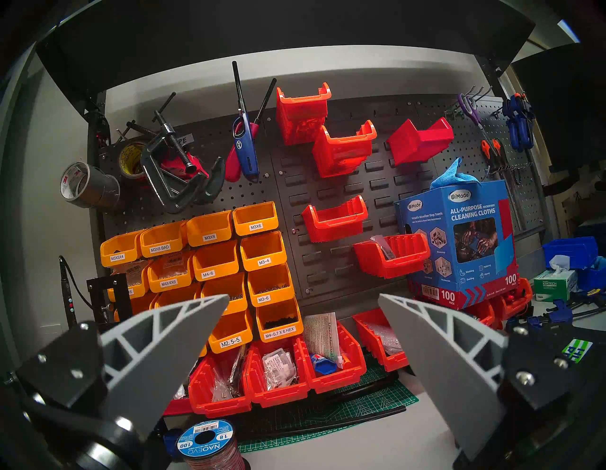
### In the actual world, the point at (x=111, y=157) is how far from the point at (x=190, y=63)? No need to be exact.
~340 millimetres

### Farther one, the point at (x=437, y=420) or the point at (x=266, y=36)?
the point at (x=266, y=36)

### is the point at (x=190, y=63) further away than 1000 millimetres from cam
no

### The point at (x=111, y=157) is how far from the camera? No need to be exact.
~533 millimetres

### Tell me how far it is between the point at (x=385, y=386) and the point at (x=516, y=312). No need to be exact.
~335 millimetres

